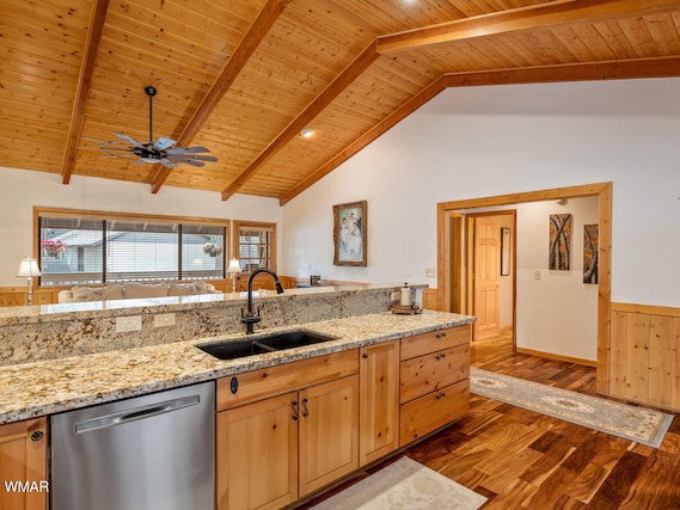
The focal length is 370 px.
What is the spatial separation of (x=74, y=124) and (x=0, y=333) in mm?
3798

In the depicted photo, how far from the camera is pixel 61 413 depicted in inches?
52.3

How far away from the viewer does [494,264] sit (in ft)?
20.9

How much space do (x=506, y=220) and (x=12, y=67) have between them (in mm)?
7222

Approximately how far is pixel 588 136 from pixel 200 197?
6.24 meters

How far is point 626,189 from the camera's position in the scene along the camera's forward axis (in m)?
3.69

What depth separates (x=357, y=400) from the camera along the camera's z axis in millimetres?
2277

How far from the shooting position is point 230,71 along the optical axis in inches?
164

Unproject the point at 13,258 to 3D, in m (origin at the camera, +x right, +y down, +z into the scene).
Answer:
(-4.90, 0.05, 5.50)

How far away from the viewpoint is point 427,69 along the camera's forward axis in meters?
4.83

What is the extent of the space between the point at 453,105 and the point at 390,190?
1494mm

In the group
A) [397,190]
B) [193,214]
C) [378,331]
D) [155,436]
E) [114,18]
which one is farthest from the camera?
[193,214]

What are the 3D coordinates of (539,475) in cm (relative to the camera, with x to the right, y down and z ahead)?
(131, 145, 245)

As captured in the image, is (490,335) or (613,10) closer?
(613,10)

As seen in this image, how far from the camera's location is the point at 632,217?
3668mm

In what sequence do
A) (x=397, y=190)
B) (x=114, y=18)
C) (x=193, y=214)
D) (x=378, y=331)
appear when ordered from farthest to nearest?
(x=193, y=214) → (x=397, y=190) → (x=114, y=18) → (x=378, y=331)

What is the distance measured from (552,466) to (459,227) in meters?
3.74

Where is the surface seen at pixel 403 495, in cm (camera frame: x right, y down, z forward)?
(38, 143, 221)

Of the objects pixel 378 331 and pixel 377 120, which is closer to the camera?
pixel 378 331

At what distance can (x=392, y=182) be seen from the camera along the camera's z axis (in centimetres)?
583

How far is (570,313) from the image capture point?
5035mm

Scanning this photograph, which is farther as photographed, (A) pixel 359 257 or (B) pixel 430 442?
(A) pixel 359 257

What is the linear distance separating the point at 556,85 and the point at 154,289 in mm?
5246
